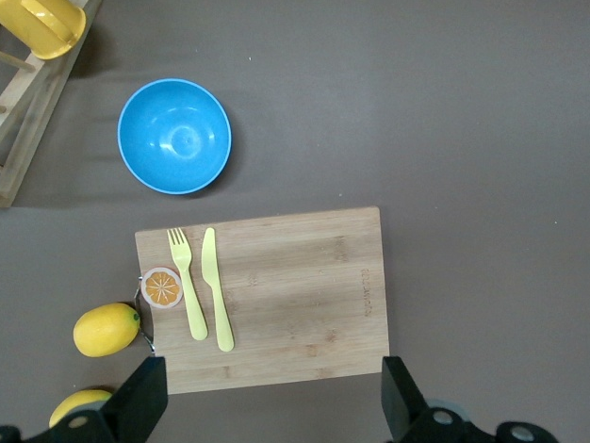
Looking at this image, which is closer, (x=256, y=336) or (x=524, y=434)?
(x=524, y=434)

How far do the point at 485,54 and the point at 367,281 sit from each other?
0.341 metres

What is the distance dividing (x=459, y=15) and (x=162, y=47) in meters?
0.389

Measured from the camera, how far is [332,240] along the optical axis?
0.492m

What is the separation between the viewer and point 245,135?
0.488 meters

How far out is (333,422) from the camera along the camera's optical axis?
21.16 inches

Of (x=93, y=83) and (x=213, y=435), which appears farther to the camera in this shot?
(x=213, y=435)

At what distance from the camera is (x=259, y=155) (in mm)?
492

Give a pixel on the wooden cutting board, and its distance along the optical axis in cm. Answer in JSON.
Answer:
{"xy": [296, 279], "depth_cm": 49.7}

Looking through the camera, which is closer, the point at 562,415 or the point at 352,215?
the point at 352,215

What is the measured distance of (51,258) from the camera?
1.651 ft

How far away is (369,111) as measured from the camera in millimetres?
487

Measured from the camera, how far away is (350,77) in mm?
482

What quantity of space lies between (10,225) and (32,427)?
0.299m

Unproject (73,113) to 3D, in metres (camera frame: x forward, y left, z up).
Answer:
(0.481, 0.292, 0.142)

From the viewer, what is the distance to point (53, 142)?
48.5 centimetres

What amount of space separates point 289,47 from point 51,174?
360 millimetres

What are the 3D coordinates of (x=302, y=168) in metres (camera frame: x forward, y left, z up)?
(0.494, -0.010, 0.071)
